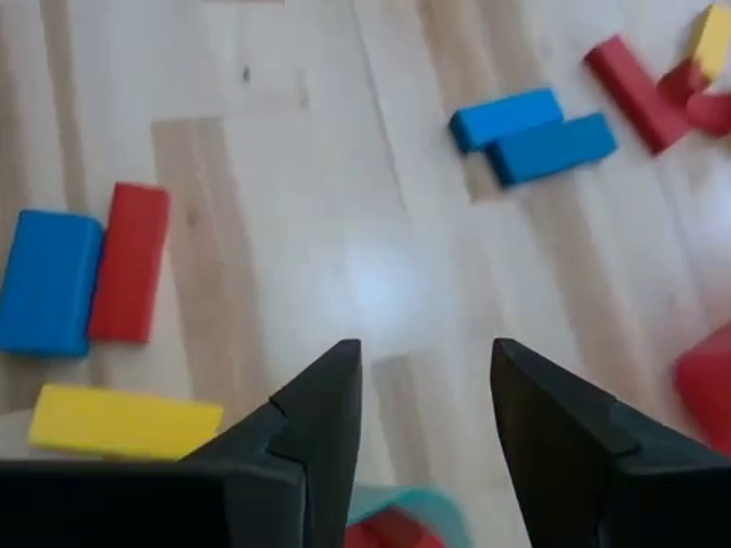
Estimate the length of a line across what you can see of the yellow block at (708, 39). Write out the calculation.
Physical size ≈ 3.1 cm
Endpoints: (693, 34), (729, 46)
Apparent size = √((729 − 693)² + (46 − 34)²) = 38 px
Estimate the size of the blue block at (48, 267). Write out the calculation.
Physical size ≈ 6.1 cm
Endpoints: (37, 355), (55, 213)
Apparent size = √((55 − 37)² + (355 − 213)²) = 143 px
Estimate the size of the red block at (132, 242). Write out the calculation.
Physical size ≈ 7.4 cm
Endpoints: (117, 339), (142, 186)
Apparent size = √((142 − 117)² + (339 − 186)²) = 155 px
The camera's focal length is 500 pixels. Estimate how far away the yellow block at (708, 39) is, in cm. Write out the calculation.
Depth = focal length × physical size ÷ apparent size = 500 × 3.1 ÷ 38 = 40.8 cm
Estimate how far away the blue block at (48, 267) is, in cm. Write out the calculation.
Depth = focal length × physical size ÷ apparent size = 500 × 6.1 ÷ 143 = 21.3 cm
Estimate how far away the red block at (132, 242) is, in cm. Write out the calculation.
Depth = focal length × physical size ÷ apparent size = 500 × 7.4 ÷ 155 = 23.9 cm
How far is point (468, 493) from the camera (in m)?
0.265
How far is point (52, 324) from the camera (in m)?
0.204
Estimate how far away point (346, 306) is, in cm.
27.0
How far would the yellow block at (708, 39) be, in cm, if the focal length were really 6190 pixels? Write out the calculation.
Depth = focal length × physical size ÷ apparent size = 6190 × 3.1 ÷ 38 = 505.0 cm
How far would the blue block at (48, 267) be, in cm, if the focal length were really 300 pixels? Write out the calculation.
Depth = focal length × physical size ÷ apparent size = 300 × 6.1 ÷ 143 = 12.8 cm
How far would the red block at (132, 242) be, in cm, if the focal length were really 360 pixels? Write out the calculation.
Depth = focal length × physical size ÷ apparent size = 360 × 7.4 ÷ 155 = 17.2 cm
